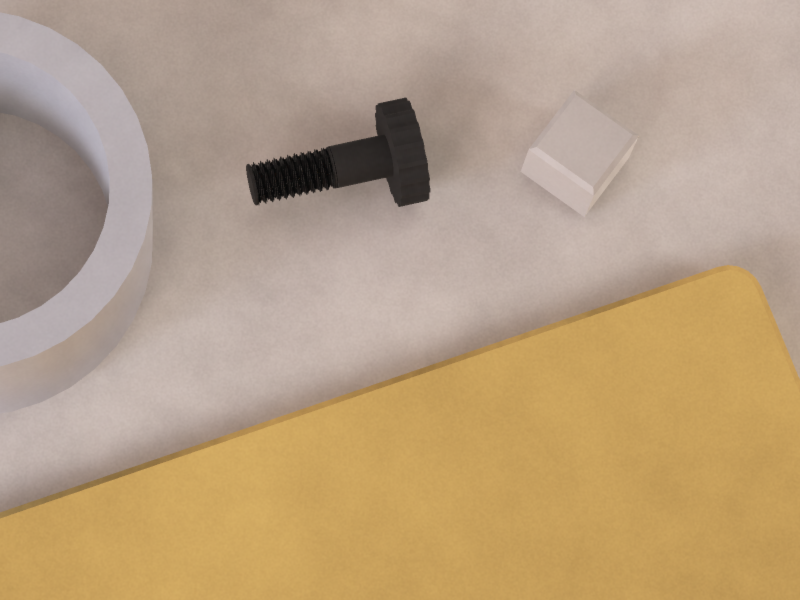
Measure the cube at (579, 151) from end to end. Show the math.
True span ≈ 2.7 cm
Endpoints: (551, 192), (607, 113)
Span in the image = sqrt((607 - 551)^2 + (192 - 113)^2) = 97 px
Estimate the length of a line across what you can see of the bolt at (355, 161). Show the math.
True span ≈ 4.8 cm
Endpoints: (249, 184), (424, 147)
Span in the image = sqrt((424 - 249)^2 + (184 - 147)^2) = 179 px
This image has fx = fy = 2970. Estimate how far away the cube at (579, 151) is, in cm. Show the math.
Depth = focal length * true span / span in the image = 2970 * 2.7 / 97 = 82.7 cm
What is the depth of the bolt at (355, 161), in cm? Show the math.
Depth = focal length * true span / span in the image = 2970 * 4.8 / 179 = 79.6 cm
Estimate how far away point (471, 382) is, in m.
0.794
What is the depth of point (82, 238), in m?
0.810
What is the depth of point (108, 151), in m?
0.767
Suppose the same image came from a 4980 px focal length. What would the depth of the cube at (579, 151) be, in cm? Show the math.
Depth = focal length * true span / span in the image = 4980 * 2.7 / 97 = 138.6 cm
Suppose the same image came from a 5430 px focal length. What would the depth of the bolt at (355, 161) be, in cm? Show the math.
Depth = focal length * true span / span in the image = 5430 * 4.8 / 179 = 145.6 cm
